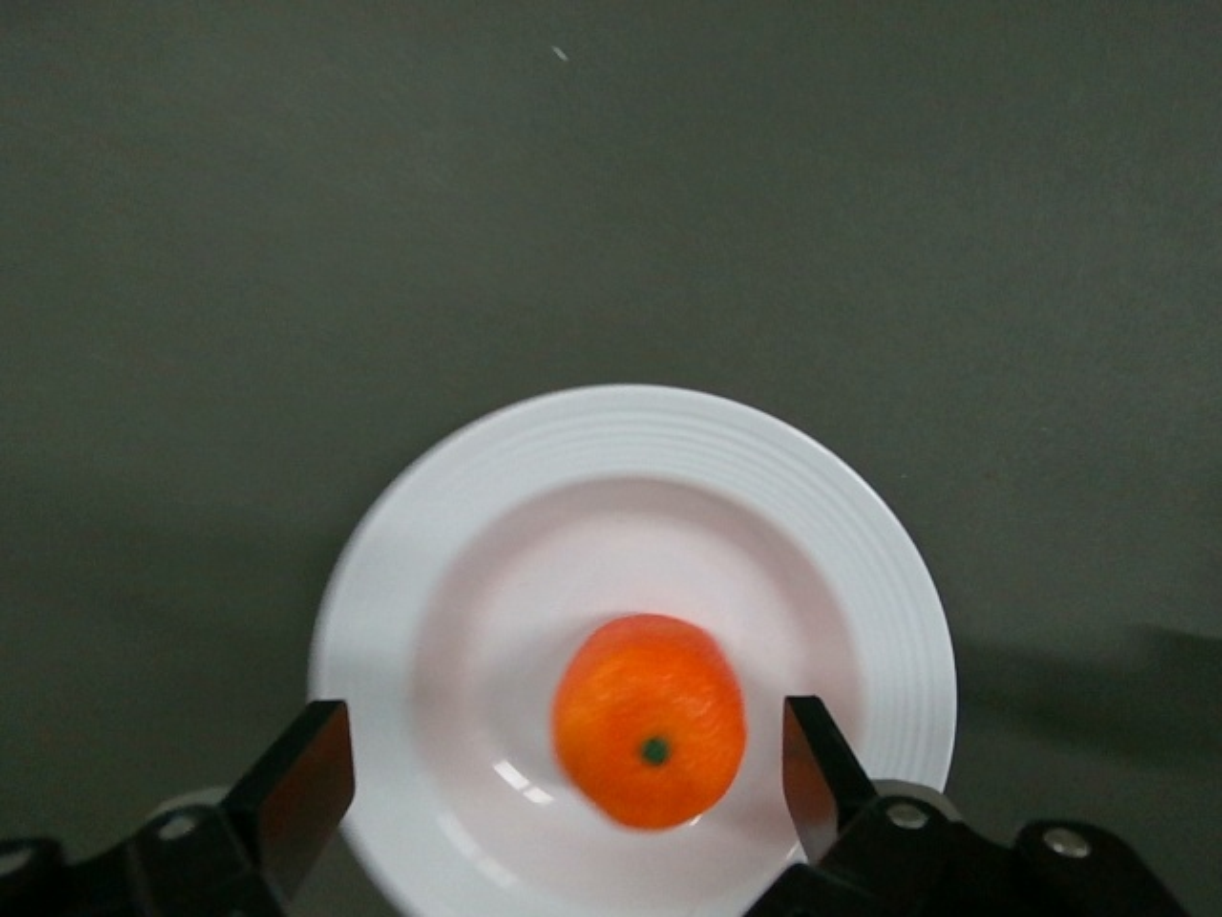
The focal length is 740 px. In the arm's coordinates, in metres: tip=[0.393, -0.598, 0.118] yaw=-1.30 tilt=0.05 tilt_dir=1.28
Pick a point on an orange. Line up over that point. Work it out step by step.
Orange: pixel (650, 721)
Where the gripper would land: (603, 612)
Offset right in the image ≈ 0.018 m
Offset up in the image ≈ -0.022 m
Image right, in the arm's axes = (cos(yaw), sin(yaw)) = (cos(-1.30), sin(-1.30)) = (0.267, -0.964)
Image up, in the arm's axes = (-sin(yaw), cos(yaw)) = (0.964, 0.267)
Move = offset right × image right + offset up × image up = 0.018 × (0.267, -0.964) + (-0.022) × (0.964, 0.267) = (-0.016, -0.023) m
Target = tip + move = (0.393, -0.598) + (-0.016, -0.023) = (0.377, -0.621) m
Distance to move = √((-0.016)² + (-0.023)²) = 0.028 m
Already lined up (within 0.02 m)? 0.028 ≥ 0.02, so no
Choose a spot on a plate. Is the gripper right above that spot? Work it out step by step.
Plate: pixel (631, 411)
Where the gripper would land: (603, 612)
Offset right in the image ≈ 0.012 m
Offset up in the image ≈ 0.074 m
Image right, in the arm's axes = (cos(yaw), sin(yaw)) = (cos(-1.30), sin(-1.30)) = (0.267, -0.964)
Image up, in the arm's axes = (-sin(yaw), cos(yaw)) = (0.964, 0.267)
Move = offset right × image right + offset up × image up = 0.012 × (0.267, -0.964) + 0.074 × (0.964, 0.267) = (0.075, 0.008) m
Target = tip + move = (0.393, -0.598) + (0.075, 0.008) = (0.468, -0.590) m
Distance to move = √(0.075² + 0.008²) = 0.075 m
Lined up (within 0.02 m)? 0.075 ≥ 0.02, so no
